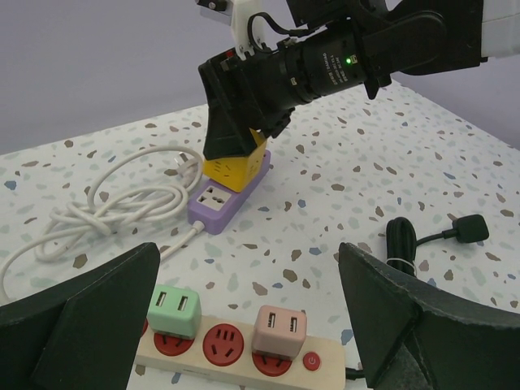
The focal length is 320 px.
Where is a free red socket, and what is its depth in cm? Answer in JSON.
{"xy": [223, 344], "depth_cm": 28.0}
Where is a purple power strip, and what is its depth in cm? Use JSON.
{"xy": [215, 221], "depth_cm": 38.1}
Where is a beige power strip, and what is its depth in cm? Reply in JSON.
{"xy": [242, 373], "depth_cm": 26.9}
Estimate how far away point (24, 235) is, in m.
0.370
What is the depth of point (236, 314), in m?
0.333
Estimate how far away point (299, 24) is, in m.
0.270
